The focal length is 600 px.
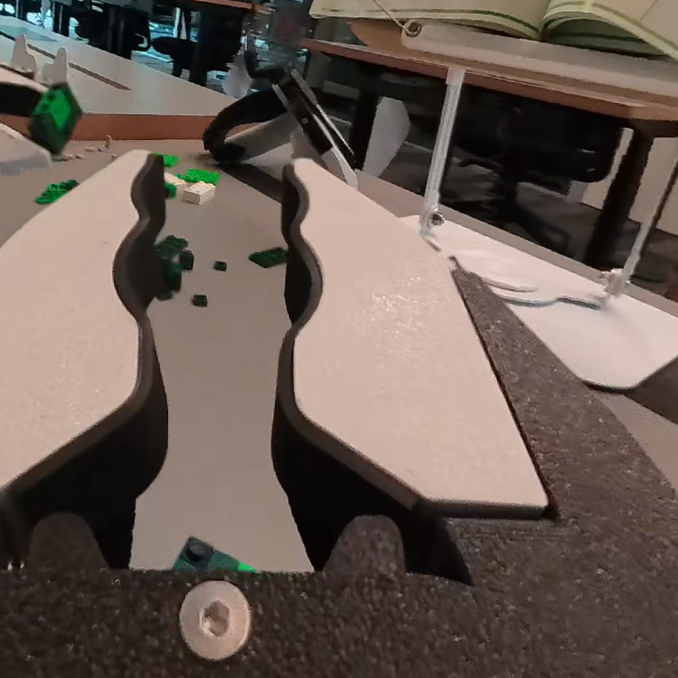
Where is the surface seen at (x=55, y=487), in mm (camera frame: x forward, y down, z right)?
(64, 15, -31)

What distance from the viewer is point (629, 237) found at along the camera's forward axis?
3.475 metres

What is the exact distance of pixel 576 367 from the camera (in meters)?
0.379

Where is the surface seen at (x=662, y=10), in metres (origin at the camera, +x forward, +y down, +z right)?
(0.306, -0.168, 0.158)

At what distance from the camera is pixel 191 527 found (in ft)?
0.698

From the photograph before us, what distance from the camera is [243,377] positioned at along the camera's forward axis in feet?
0.956

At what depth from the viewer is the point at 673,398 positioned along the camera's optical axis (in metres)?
0.383

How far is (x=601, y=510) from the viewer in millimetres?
74

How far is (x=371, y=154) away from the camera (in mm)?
2664

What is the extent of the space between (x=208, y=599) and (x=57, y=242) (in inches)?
2.37

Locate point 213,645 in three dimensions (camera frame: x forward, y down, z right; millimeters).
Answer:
(58, 26, -12)

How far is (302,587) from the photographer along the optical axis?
5.8cm

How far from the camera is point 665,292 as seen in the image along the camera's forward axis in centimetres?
271.9
